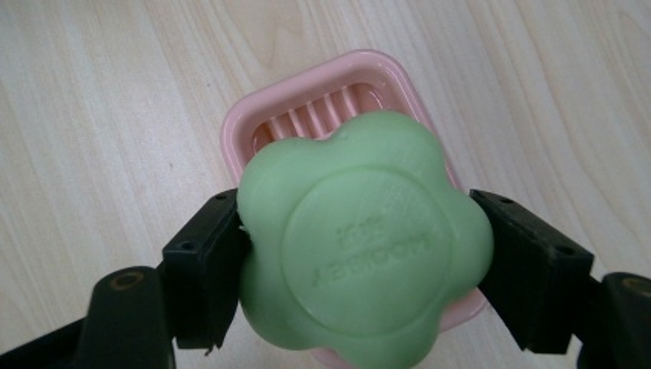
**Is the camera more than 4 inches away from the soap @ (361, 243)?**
No

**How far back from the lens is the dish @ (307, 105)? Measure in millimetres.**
142 millimetres from the camera.

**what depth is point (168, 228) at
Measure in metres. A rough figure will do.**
Looks like 0.17 metres.

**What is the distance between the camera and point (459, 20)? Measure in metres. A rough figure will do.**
Around 0.17 metres.

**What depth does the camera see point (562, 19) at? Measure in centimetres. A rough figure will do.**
I'd estimate 17 centimetres.

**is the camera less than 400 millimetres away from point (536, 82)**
Yes

